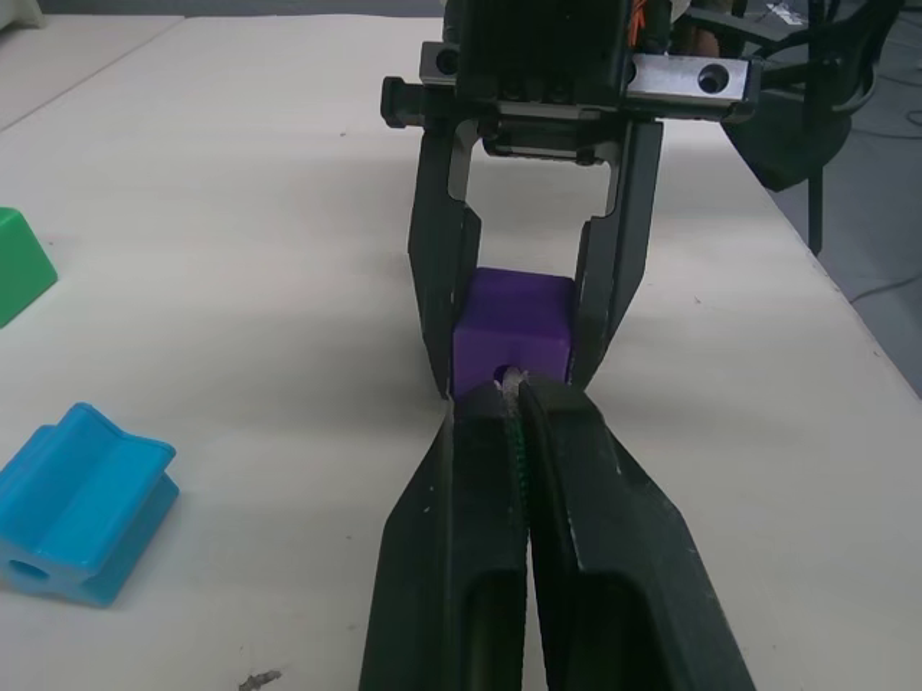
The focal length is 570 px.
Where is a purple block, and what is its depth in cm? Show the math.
Location: (513, 324)
Edges: (454, 330), (569, 336)
Apparent span = √((569 - 454)² + (336 - 330)²) = 115 px
Real span ≈ 2.6 cm
Depth = focal length × real span / apparent span = 570 × 2.6 / 115 = 12.9 cm
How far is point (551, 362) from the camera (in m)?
0.129
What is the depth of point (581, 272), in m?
0.131
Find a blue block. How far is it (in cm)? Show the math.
Location: (88, 493)
Edges: (26, 590), (120, 430)
Apparent span = √((120 - 26)² + (590 - 430)²) = 186 px
Real span ≈ 3.5 cm
Depth = focal length × real span / apparent span = 570 × 3.5 / 186 = 10.7 cm
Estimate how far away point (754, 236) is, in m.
0.216
